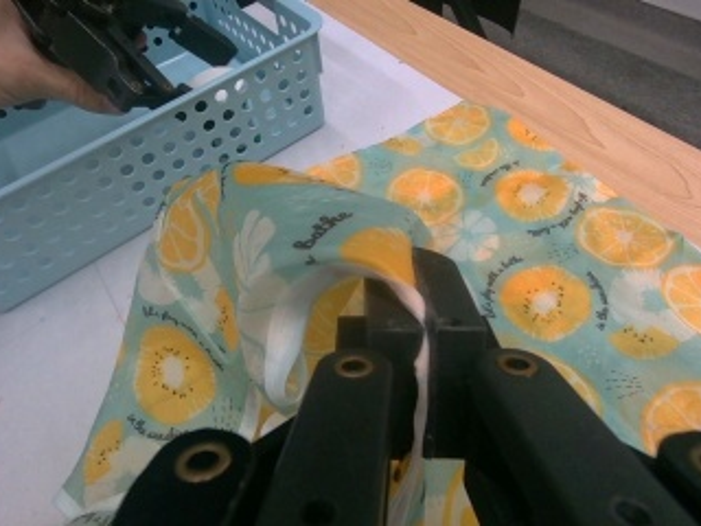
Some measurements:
Query: Next: the orange-print fabric bag at pixel (557,220) or the point at (334,55), which is closer to the camera? Answer in JSON.
Result: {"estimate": "orange-print fabric bag at pixel (557,220)"}
Query: Measure the orange-print fabric bag at pixel (557,220) to the point at (233,406), straight line. Report lengths in inches. Answer in JSON.
Result: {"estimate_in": 8.6}
Query: Let me know whether the point at (38,492) is farther from the camera than 20 in. Answer in JSON.
Result: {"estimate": false}
Query: am i right that the point at (233,406) is further from camera than the point at (25,277)
Answer in JSON.
Result: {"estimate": false}
Query: What is the depth value of the point at (150,303) in inches? Answer in JSON.
Result: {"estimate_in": 8.7}
Query: How far does the point at (38,292) lie from the point of view of this shot in inches? Answer in JSON.
Result: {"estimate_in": 12.6}
